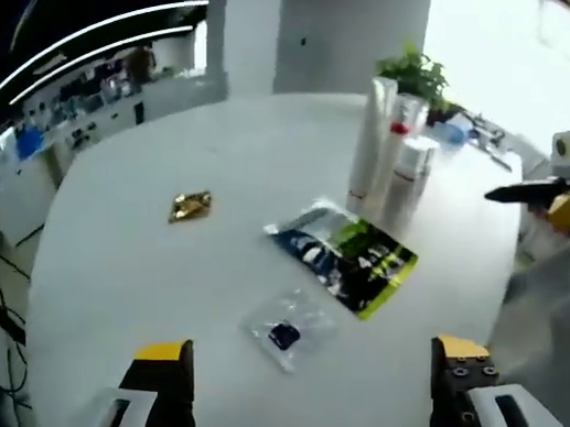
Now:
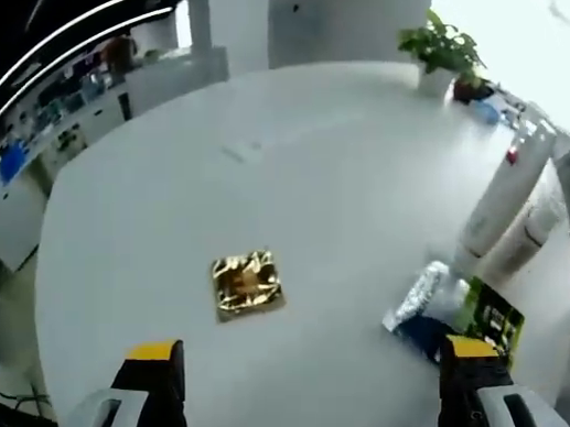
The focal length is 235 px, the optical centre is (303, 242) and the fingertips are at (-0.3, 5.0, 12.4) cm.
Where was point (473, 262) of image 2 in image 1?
[356, 203]
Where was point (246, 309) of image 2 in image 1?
[186, 217]
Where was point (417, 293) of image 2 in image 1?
[300, 217]
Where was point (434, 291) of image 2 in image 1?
[315, 218]
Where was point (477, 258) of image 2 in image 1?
[359, 199]
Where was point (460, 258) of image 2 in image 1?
[349, 204]
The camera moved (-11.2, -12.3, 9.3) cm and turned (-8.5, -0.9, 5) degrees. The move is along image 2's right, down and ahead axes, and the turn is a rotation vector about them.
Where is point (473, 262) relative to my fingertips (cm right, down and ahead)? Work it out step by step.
Match in image 1: (356, 203)
Lens distortion: too large to triangulate
Depth ≈ 20.1 cm
Right of the camera ≈ 18.0 cm
Down from the camera ≈ 2.1 cm
From the fingertips = (right, down, depth) - fingertips = (18.0, 2.1, 20.1) - (-0.3, 5.0, 12.4) = (18.3, -2.9, 7.7) cm
Between the fingers? no
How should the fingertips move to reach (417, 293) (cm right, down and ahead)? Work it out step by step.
Match in image 1: (300, 217)
Lens distortion: too large to triangulate
Depth ≈ 20.2 cm
Right of the camera ≈ 10.8 cm
Down from the camera ≈ 4.9 cm
From the fingertips = (right, down, depth) - fingertips = (10.8, 4.9, 20.2) - (-0.3, 5.0, 12.4) = (11.1, -0.1, 7.8) cm
Between the fingers? no
